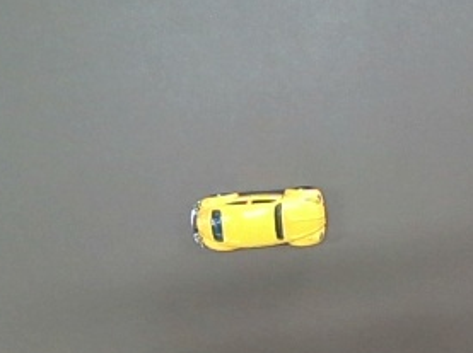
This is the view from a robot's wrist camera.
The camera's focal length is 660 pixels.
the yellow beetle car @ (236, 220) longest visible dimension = 10.9 centimeters
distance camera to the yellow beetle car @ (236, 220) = 53.1 centimeters
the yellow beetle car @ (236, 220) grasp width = 4.5 centimeters
